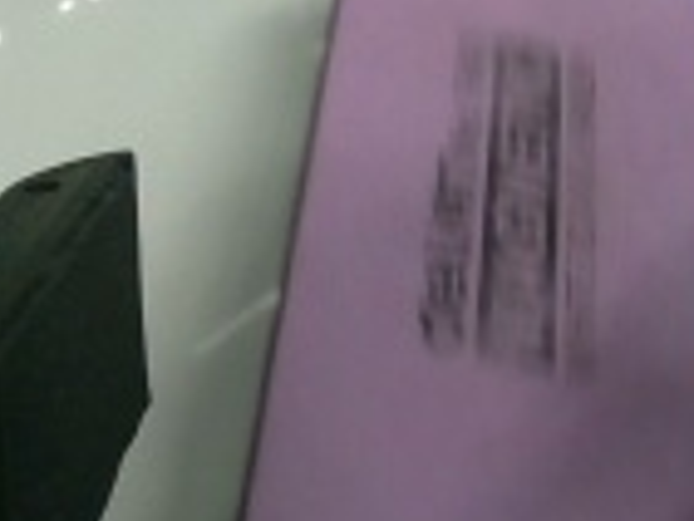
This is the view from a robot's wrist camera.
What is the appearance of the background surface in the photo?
Pale, smooth and slightly shiny

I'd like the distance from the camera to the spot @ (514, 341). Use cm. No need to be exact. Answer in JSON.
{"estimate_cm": 12}

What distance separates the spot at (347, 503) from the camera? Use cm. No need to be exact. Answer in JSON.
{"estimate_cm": 11}

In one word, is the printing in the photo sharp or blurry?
Blurry

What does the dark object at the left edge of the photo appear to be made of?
Dark, rigid plastic, apparently

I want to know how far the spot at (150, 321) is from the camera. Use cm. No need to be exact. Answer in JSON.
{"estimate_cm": 15}

